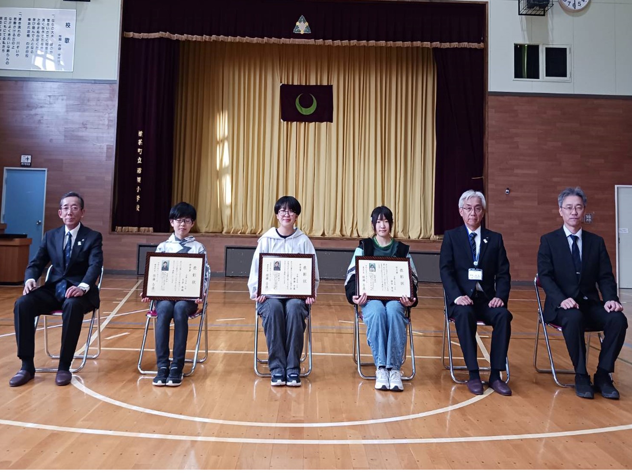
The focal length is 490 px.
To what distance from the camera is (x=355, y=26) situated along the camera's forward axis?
969cm

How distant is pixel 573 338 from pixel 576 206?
90 centimetres

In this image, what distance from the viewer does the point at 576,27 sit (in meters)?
9.76

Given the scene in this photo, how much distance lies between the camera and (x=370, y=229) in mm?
11165

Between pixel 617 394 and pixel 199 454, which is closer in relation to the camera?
pixel 199 454

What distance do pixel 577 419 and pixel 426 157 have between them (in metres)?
9.15

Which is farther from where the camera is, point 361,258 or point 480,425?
point 361,258

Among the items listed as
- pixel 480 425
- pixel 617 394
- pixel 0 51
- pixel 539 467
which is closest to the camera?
pixel 539 467

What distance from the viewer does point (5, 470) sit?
1.90 m

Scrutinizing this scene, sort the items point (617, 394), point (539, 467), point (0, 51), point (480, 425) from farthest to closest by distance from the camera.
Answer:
point (0, 51)
point (617, 394)
point (480, 425)
point (539, 467)

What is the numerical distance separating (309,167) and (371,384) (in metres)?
8.45

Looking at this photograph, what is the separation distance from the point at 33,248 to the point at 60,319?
5.31 metres

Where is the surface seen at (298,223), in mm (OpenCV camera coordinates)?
(-406, -312, 11320)

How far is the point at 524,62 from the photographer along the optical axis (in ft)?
32.2

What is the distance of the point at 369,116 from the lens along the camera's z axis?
1133 centimetres

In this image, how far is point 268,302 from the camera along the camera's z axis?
3330mm

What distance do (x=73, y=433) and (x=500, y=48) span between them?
1006 cm

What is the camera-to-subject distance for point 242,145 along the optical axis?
11.3m

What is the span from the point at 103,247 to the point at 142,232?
795 millimetres

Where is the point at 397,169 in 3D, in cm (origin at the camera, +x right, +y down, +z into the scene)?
(189, -155, 1130)

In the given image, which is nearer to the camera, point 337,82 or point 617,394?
point 617,394

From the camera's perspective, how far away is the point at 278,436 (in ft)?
7.71

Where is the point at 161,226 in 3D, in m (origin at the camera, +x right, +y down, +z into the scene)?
(-3.18, -0.21, 10.11)
